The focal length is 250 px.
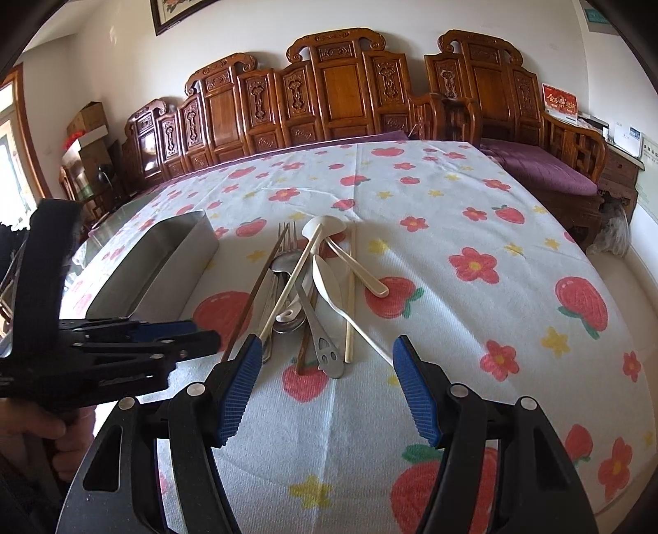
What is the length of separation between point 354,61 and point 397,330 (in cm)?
136.1

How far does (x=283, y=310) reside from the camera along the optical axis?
0.741 ft

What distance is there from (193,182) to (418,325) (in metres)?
0.778

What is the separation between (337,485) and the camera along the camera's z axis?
0.115 meters

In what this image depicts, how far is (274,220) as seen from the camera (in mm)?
365

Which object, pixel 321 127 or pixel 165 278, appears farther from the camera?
pixel 321 127

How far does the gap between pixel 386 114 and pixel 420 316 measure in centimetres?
123.4

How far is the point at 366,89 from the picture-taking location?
1008 millimetres

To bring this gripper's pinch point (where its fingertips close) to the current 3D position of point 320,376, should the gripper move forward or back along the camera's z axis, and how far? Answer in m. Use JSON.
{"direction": "forward", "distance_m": 0.047}

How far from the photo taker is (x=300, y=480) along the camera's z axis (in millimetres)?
120

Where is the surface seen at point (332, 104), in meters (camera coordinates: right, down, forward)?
(0.025, -0.888, 1.083)

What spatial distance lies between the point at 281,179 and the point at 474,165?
0.412m

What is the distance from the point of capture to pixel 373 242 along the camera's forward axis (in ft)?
0.931

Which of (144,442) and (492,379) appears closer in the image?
(144,442)

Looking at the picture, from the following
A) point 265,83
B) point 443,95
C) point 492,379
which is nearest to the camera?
point 492,379

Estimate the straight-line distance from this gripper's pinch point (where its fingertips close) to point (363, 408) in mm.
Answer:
61

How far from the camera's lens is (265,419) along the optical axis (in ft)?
0.512

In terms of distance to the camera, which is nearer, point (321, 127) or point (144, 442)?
point (144, 442)

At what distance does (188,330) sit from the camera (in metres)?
0.193

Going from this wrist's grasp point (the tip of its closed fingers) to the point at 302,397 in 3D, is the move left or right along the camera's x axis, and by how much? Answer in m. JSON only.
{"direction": "left", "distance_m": 0.019}

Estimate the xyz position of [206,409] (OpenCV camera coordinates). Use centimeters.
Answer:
(-3.9, 4.3, 6.7)

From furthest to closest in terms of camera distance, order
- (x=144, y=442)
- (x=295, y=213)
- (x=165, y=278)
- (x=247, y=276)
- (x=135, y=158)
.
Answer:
1. (x=135, y=158)
2. (x=295, y=213)
3. (x=247, y=276)
4. (x=165, y=278)
5. (x=144, y=442)

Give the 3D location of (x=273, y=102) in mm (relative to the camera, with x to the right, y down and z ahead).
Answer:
(-292, -946, 1114)

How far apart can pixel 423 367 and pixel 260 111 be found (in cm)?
148.0

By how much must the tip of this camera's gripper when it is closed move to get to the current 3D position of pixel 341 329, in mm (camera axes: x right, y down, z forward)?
(10, 6, 76)

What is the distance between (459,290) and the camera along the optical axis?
210 millimetres

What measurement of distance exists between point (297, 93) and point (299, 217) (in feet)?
3.774
